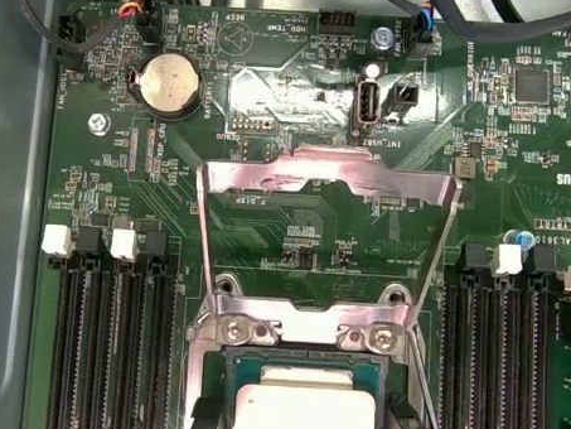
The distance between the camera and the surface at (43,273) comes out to 160 millimeters.
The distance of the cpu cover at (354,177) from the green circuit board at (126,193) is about 76 millimeters.
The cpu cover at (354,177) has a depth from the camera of 168 millimeters.
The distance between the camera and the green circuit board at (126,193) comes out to 166 millimeters.
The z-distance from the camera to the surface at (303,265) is 165 millimeters.
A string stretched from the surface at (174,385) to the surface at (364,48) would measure 129 millimeters.
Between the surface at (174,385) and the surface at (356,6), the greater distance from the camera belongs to the surface at (356,6).
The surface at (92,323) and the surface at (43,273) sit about 23 millimeters from each other.
